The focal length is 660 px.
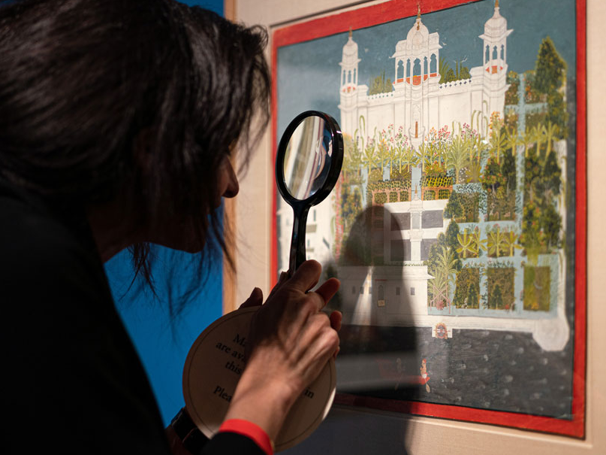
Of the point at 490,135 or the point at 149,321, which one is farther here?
the point at 149,321

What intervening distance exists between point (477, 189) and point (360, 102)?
0.22 meters

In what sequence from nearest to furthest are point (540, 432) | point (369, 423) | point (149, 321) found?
point (540, 432) → point (369, 423) → point (149, 321)

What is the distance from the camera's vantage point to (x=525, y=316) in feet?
2.54

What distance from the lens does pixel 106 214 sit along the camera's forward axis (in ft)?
2.10

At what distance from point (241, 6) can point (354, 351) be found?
586mm

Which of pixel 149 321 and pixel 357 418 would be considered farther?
pixel 149 321

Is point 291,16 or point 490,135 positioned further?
point 291,16

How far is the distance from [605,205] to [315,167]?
353 millimetres

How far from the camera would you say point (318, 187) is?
2.85ft

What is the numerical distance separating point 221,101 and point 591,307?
46 centimetres

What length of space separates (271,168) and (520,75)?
0.40 meters

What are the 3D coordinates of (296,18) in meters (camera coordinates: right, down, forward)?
(-0.01, -0.32, 1.01)

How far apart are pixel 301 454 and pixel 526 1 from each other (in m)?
0.68

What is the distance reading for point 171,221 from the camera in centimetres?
68

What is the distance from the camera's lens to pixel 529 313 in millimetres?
770

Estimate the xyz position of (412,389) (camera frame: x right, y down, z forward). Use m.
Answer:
(0.14, 0.21, 0.86)

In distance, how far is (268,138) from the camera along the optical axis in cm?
104

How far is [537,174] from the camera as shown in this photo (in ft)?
2.53

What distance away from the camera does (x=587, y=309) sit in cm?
73

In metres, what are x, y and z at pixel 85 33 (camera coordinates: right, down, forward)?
(-0.19, -0.17, 0.58)

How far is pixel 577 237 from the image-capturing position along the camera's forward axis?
0.74 meters

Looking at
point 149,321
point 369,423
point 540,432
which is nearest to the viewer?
point 540,432
